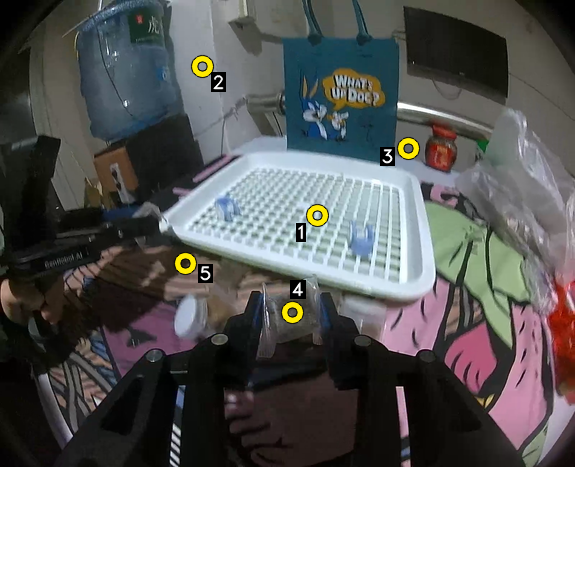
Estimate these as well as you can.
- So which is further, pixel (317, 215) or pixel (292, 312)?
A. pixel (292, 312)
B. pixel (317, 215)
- B
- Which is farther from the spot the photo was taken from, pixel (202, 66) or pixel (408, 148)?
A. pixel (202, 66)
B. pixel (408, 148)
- B
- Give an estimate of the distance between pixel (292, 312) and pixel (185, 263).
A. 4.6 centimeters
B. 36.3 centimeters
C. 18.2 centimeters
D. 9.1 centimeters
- C
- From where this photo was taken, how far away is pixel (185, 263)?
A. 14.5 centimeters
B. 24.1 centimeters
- B
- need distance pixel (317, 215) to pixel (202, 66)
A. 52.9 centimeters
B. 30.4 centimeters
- A
